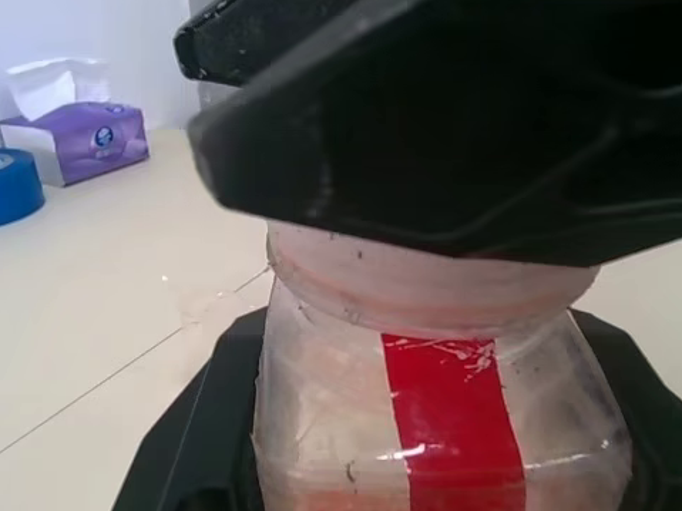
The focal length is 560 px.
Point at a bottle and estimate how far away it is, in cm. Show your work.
Position in the image: (442, 443)
Edge pixels: (255, 415), (620, 415)
Size in the image = 620 - 255 = 365 px
Physical size ≈ 4.1 cm
Depth = focal length · physical size / size in the image = 560 · 4.1 / 365 = 6.3 cm
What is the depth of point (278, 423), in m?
0.06
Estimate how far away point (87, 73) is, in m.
0.62
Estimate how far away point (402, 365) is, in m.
0.06
